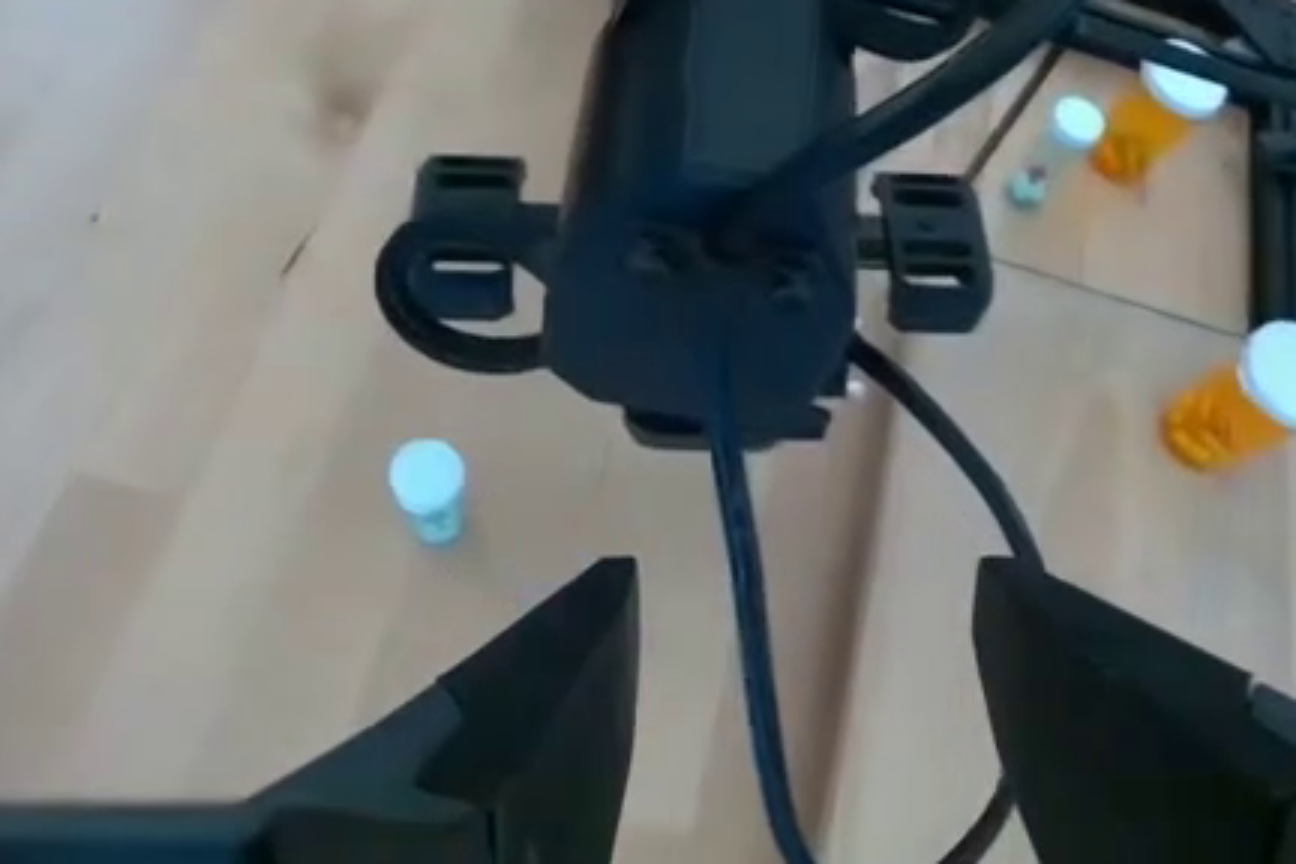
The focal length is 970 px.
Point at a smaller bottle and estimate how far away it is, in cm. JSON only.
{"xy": [1078, 121], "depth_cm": 48.4}
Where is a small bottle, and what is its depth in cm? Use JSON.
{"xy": [1270, 400], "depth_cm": 38.6}
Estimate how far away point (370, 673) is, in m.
0.39
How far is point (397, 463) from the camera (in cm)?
35.7
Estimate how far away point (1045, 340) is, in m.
0.45
